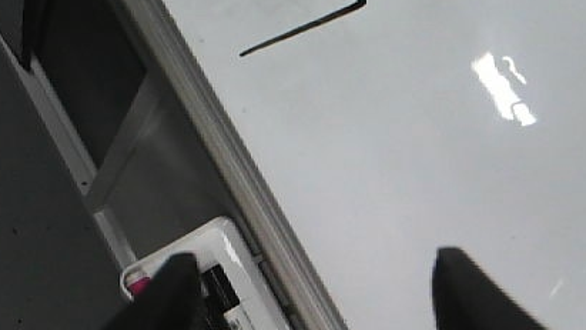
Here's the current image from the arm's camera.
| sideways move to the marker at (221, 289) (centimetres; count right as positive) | -6.8 |
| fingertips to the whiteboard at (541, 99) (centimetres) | 21.1 |
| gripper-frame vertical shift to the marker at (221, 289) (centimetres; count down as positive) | 21.2 |
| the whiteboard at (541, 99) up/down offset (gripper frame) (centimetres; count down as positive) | 3.1 |
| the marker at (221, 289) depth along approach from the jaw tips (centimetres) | 30.7 |
